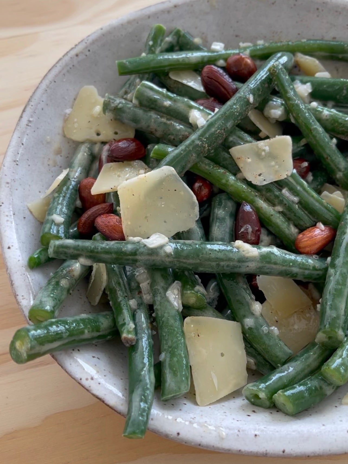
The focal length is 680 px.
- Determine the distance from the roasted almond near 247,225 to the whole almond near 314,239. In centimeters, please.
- around 2.9 centimeters
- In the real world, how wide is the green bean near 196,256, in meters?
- around 0.011 meters
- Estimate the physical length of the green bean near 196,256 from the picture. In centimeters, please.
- around 11.1 centimeters
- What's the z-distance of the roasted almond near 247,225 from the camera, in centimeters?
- around 28.2 centimeters
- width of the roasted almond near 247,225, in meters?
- around 0.011 meters
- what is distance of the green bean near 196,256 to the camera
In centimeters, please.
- around 26.9 centimeters
